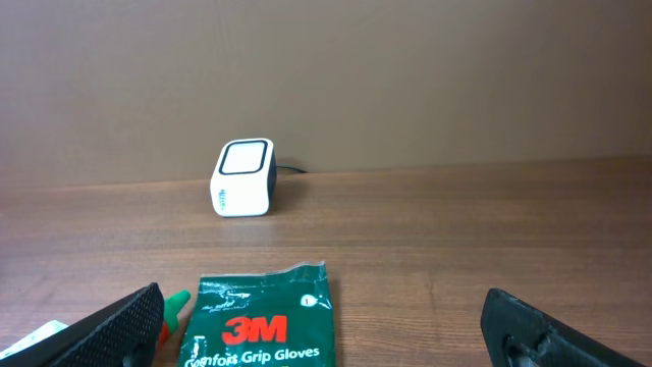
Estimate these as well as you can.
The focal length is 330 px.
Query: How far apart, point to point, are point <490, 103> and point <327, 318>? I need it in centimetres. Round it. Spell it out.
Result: Forty-six centimetres.
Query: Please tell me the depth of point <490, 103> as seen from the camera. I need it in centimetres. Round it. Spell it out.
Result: Fifty-six centimetres.
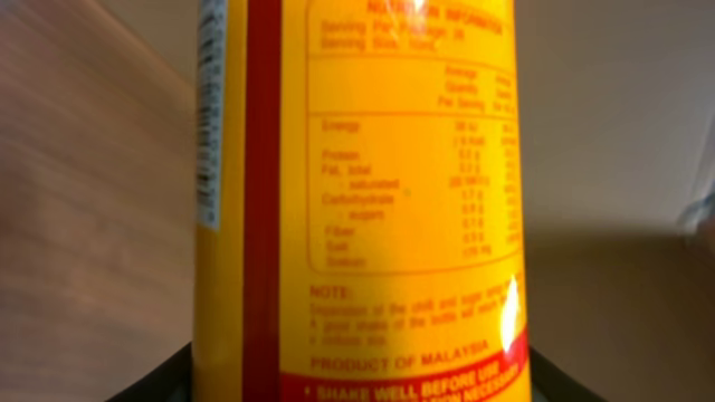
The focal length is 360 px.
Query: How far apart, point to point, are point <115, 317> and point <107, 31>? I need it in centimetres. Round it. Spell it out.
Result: Thirty-nine centimetres.
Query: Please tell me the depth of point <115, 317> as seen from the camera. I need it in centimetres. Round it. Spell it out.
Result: Forty-two centimetres.
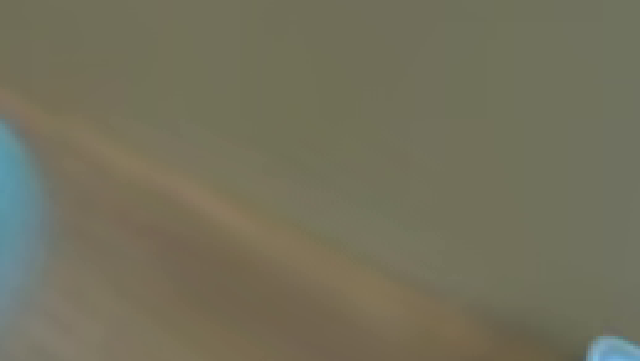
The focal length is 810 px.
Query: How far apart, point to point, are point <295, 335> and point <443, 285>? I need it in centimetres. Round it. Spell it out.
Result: Fourteen centimetres.
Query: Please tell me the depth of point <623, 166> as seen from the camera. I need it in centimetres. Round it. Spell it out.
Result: Fifty-seven centimetres.
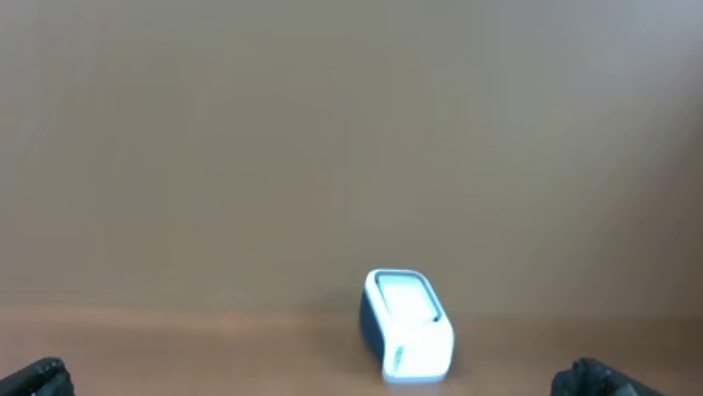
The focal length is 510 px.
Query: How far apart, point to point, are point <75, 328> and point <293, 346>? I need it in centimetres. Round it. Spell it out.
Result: Twenty-six centimetres.
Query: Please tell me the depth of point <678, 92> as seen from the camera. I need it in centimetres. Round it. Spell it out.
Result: Seventy-nine centimetres.
